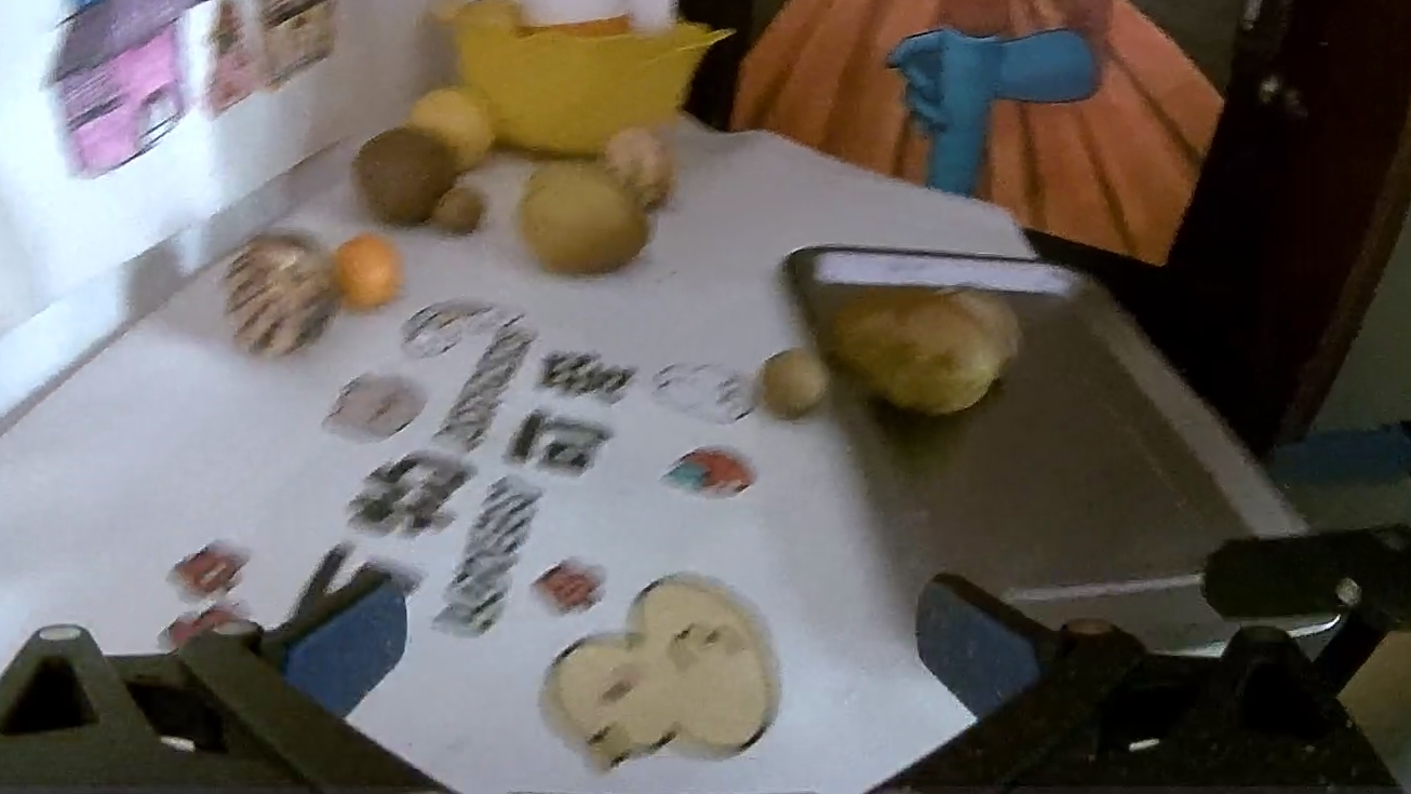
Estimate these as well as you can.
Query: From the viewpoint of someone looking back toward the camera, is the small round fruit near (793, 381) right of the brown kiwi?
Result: No.
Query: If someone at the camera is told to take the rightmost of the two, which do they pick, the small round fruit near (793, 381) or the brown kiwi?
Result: The small round fruit.
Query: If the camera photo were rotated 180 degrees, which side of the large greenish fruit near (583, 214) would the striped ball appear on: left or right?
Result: Right.
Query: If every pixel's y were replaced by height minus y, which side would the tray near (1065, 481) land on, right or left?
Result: Right.
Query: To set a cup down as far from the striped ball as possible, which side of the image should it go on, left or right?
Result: Right.
